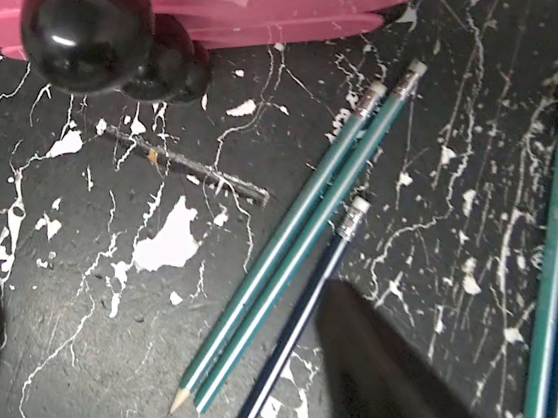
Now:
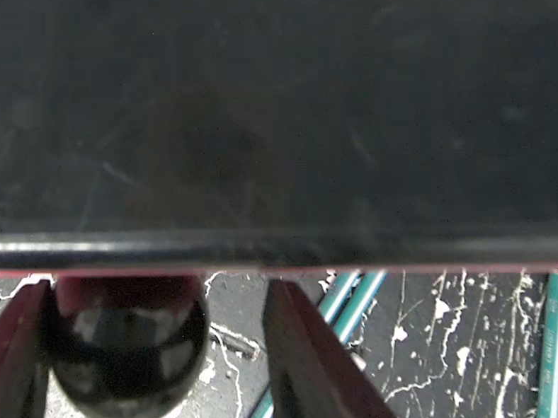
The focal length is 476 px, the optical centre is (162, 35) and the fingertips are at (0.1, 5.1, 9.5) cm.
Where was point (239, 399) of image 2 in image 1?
[250, 239]
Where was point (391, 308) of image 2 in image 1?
[397, 156]
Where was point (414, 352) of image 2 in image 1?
[419, 196]
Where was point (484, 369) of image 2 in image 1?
[490, 210]
